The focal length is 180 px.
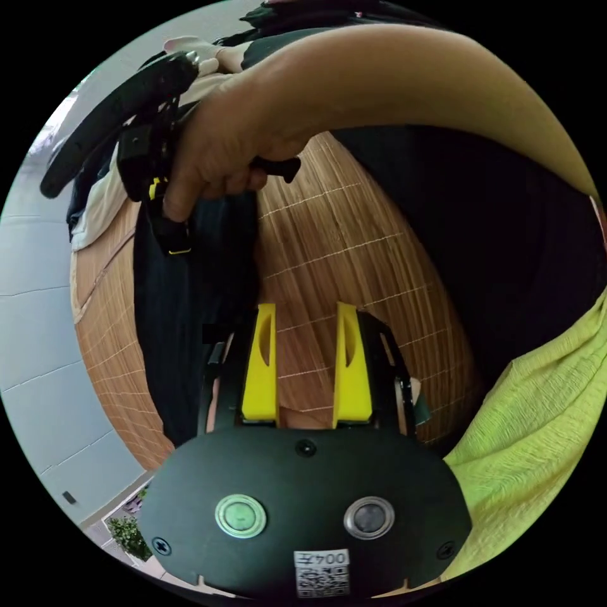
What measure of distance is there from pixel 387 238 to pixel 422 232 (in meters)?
0.055

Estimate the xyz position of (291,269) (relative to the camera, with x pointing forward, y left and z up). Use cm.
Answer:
(24.3, 2.3, 5.3)

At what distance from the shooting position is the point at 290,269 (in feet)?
0.798

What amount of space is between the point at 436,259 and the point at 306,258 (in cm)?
18.7

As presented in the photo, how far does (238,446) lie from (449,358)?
12.51 inches

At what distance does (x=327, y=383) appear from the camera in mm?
261

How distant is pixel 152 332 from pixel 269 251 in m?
0.316

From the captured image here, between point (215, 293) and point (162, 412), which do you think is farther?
point (162, 412)

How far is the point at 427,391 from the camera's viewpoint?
0.243 metres

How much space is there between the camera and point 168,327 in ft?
0.942

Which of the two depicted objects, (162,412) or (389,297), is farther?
(162,412)

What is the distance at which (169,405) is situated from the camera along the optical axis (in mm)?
326

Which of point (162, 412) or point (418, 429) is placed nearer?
point (418, 429)

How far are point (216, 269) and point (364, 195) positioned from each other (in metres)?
0.241

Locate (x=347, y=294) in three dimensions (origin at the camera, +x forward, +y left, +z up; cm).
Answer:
(23.7, -5.3, 1.8)

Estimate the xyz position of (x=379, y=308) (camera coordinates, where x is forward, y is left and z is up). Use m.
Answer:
(0.235, -0.097, -0.002)

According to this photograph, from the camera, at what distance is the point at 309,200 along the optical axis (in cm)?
22.5

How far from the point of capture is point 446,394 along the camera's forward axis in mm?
240

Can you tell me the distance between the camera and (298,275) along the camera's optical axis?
0.798 feet

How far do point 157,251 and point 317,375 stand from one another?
1.235 ft

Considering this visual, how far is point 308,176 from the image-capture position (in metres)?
0.219
